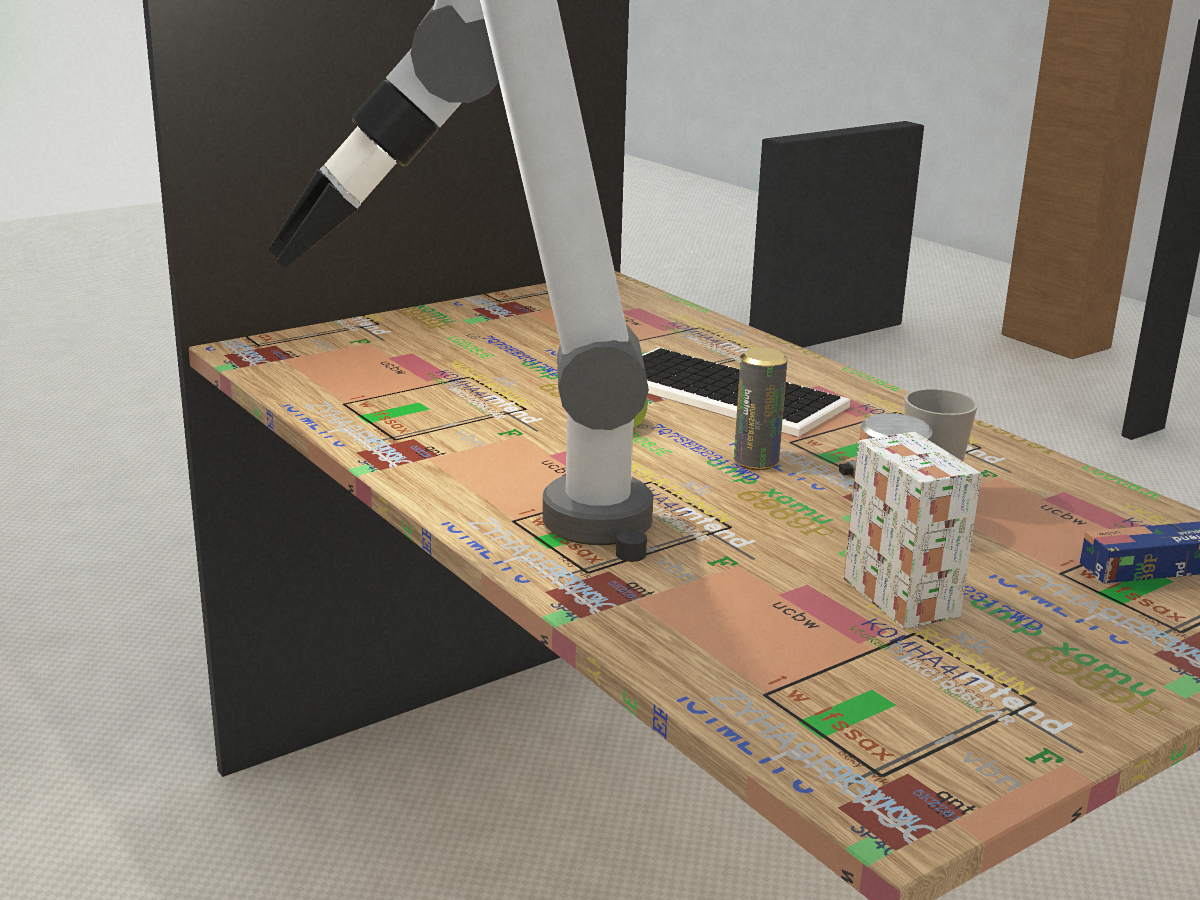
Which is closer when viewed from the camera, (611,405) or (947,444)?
(611,405)

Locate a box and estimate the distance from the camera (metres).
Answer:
(911, 528), 1.285 metres

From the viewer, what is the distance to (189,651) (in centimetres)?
260.2

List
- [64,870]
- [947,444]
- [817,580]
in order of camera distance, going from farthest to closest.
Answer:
1. [64,870]
2. [947,444]
3. [817,580]

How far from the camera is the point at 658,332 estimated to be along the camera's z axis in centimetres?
209.2

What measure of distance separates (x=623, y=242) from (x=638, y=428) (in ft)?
11.89

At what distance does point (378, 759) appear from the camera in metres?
2.31

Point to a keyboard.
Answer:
[722, 386]

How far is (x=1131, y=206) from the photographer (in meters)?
4.12

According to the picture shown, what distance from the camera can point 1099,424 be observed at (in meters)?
3.75

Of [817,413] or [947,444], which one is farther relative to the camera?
[817,413]

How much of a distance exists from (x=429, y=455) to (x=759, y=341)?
0.61 meters

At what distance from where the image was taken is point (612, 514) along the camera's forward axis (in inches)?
57.02

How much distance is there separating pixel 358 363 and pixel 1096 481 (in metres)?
0.96

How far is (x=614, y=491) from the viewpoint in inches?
57.63

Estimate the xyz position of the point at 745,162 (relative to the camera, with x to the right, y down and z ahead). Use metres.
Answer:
(0.628, -1.241, 6.138)

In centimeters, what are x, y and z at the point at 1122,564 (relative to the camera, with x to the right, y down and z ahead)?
(51.7, 11.3, 140.7)

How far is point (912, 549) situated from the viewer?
1.29 meters

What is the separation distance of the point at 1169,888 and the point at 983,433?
813mm
